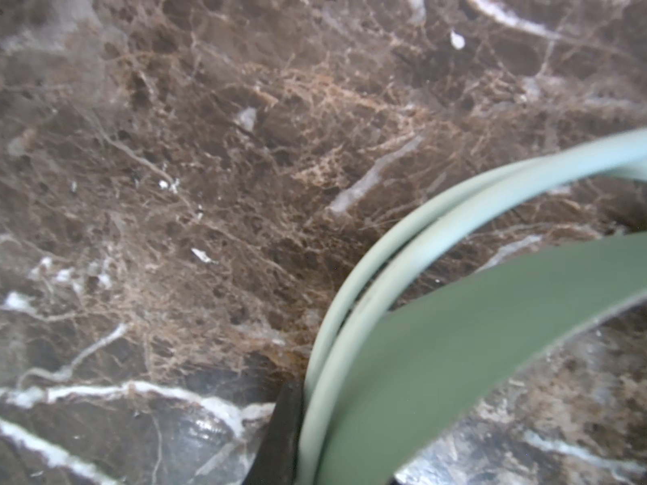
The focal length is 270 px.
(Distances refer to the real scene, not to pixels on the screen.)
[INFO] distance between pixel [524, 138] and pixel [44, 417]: 0.20 m.
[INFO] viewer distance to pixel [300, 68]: 0.10 m.
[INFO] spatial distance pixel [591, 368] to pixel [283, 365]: 0.11 m.
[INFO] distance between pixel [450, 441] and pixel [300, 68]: 0.14 m.
